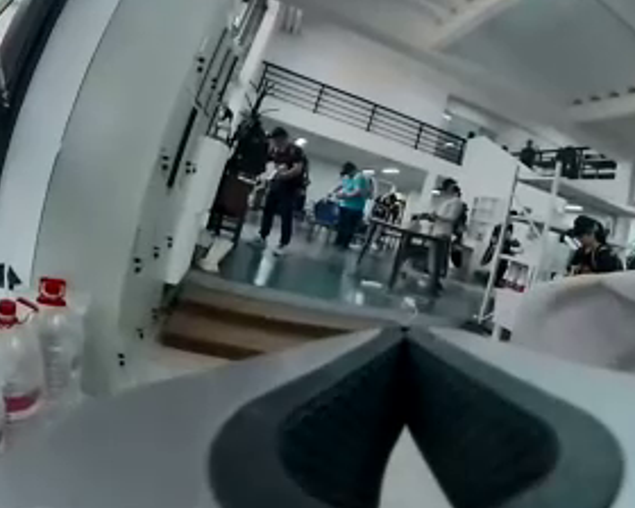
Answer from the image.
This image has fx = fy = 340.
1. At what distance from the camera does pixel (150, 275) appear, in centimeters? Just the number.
184.1
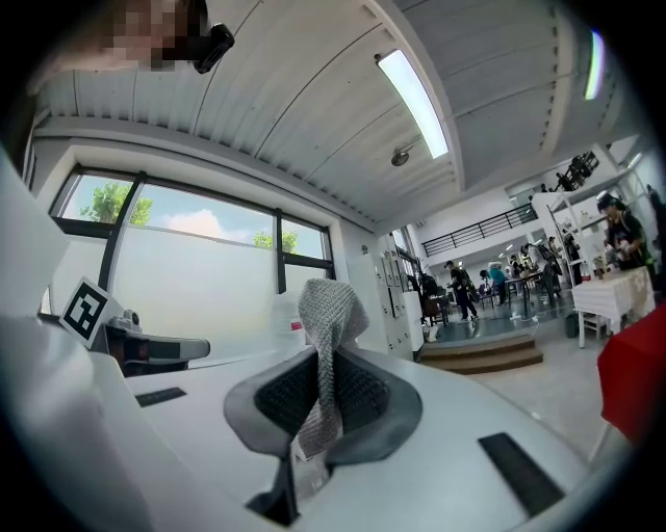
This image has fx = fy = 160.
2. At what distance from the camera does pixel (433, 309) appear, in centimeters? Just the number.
274.0
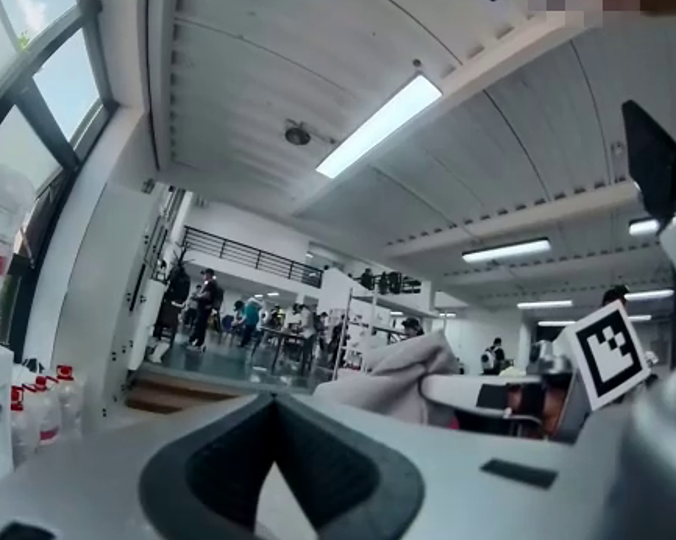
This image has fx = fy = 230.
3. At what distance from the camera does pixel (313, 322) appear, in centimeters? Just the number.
427.5
